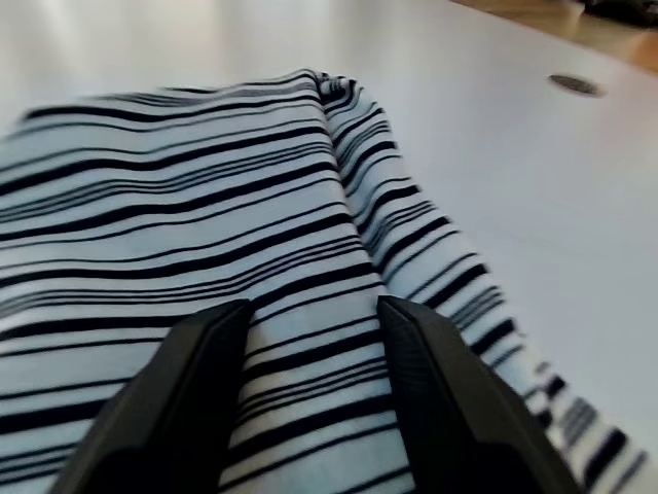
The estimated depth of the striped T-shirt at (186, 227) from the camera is 11.9 cm.
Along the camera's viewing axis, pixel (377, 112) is 16.7 cm out.
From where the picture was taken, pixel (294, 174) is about 13.4 cm away.
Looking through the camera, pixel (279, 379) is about 8.8 cm away.
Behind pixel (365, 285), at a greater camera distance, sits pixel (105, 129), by 2.9 cm.
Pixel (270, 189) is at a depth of 13.1 cm.
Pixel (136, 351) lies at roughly 9.0 cm from the camera.
